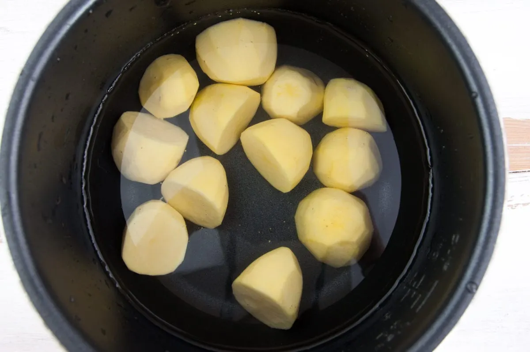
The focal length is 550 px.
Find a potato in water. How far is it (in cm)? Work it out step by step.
Position in the image: (271, 288)
Opposite edges: (268, 325), (276, 248)
Apparent size = sqrt((276 - 268)**2 + (325 - 248)**2) = 77 px
True size ~ 4.7 cm
Distance from the camera = focal length * true size / apparent size = 550 * 4.7 / 77 = 33.6 cm
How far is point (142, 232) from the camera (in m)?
0.339
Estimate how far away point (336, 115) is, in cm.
34.3
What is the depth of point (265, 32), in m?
0.345
